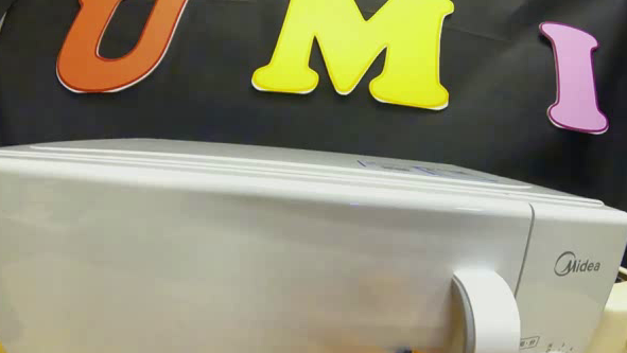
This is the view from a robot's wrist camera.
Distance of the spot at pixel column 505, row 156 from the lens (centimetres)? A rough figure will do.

The spot at pixel column 505, row 156 sits about 54 centimetres away.

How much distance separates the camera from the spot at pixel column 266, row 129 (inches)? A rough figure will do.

I'd say 22 inches.

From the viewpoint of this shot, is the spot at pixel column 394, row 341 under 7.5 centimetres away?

no

